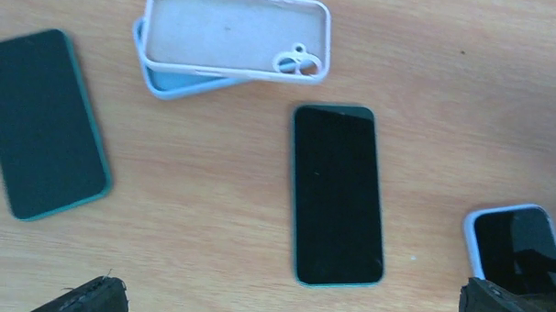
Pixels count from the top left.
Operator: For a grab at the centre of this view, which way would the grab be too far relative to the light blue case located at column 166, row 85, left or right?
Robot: right
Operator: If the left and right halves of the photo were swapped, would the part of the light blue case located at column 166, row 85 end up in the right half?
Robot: yes
